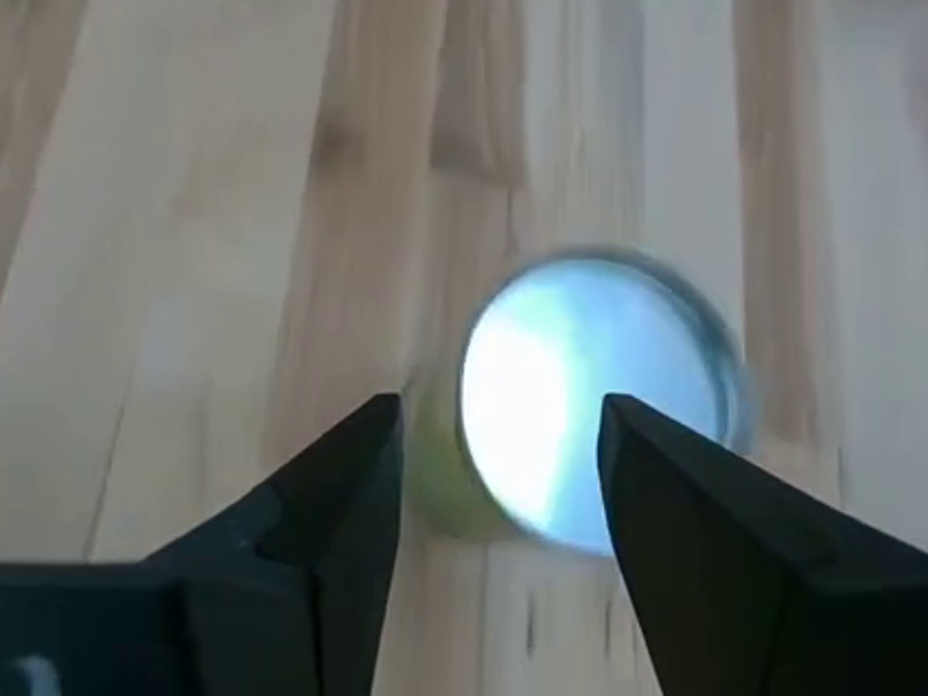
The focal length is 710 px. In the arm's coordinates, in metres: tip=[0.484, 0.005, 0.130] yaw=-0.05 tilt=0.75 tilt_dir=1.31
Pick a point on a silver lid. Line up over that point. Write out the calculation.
Silver lid: pixel (594, 327)
Spot straight below the gripper: (386, 508)
Offset right in the image ≈ 0.032 m
Offset up in the image ≈ 0.031 m
Image right, in the arm's axes = (cos(yaw), sin(yaw)) = (cos(-0.05), sin(-0.05)) = (0.999, -0.050)
Image up, in the arm's axes = (-sin(yaw), cos(yaw)) = (0.050, 0.999)
Move = offset right · image right + offset up · image up = 0.032 · (0.999, -0.050) + 0.031 · (0.050, 0.999) = (0.034, 0.029) m
Goal = tip + move = (0.484, 0.005) + (0.034, 0.029) = (0.518, 0.034) m
Length of the move = √(0.034² + 0.029²) = 0.045 m
Lined up before the move (within 0.02 m)? 0.045 ≥ 0.02, so no
